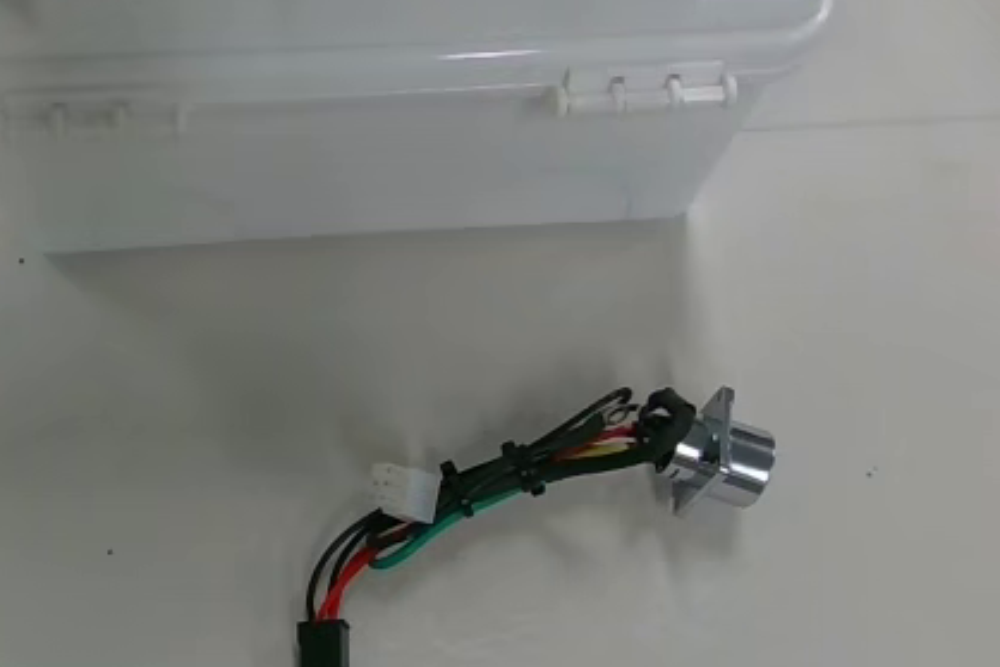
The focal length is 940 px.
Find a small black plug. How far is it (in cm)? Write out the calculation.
Location: (324, 656)
Opposite edges: (300, 665), (348, 665)
Apparent size = 348 - 300 = 48 px
Real size ≈ 1.4 cm
Depth = focal length × real size / apparent size = 940 × 1.4 / 48 = 27.4 cm
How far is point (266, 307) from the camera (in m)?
0.33
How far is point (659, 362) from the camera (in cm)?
32.9
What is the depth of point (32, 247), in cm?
33.2
